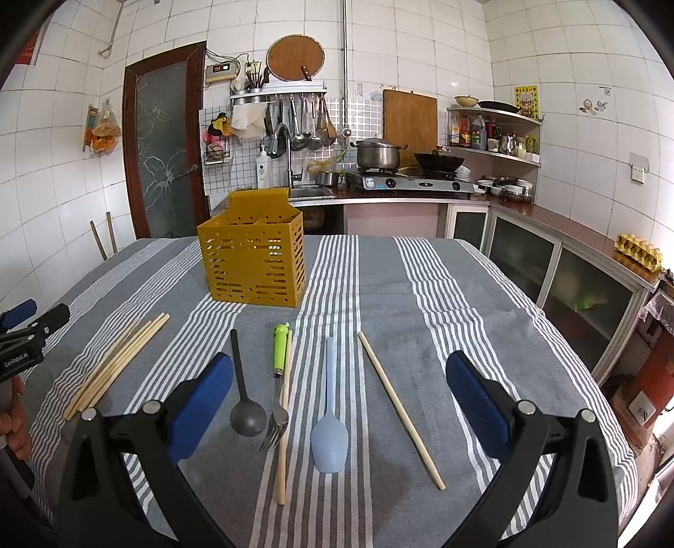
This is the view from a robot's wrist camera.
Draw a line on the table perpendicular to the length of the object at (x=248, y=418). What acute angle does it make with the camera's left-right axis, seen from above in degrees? 28
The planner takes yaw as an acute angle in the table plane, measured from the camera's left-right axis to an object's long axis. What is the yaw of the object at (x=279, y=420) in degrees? 86
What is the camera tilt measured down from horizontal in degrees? 27
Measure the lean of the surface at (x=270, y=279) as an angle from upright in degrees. 1
